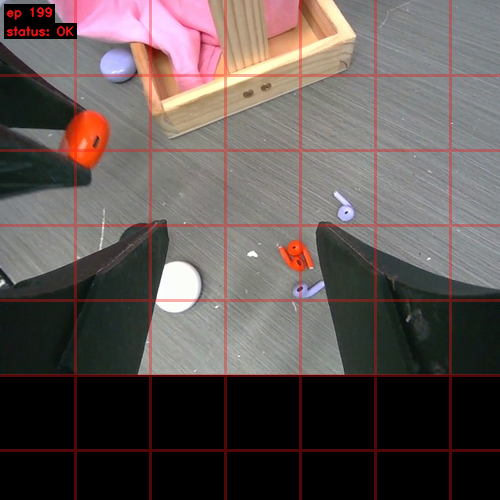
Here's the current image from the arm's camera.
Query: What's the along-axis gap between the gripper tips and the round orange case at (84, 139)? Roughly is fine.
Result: Roughly 3 inches.
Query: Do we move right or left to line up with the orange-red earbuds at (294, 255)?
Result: Right, judging by the image.
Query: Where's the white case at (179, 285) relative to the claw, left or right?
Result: Left.
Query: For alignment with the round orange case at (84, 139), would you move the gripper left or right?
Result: Left!
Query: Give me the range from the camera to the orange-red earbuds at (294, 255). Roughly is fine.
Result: 12 inches.
